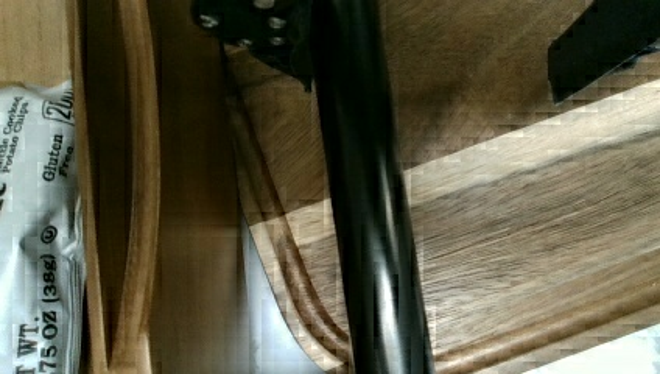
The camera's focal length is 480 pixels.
* **estimated depth of point column 322, row 220:** 7.8 inches
* **est. distance point column 638, row 220 to point column 296, row 248:** 5.5 inches
* **point column 610, row 127 depth from viewpoint:** 7.8 inches
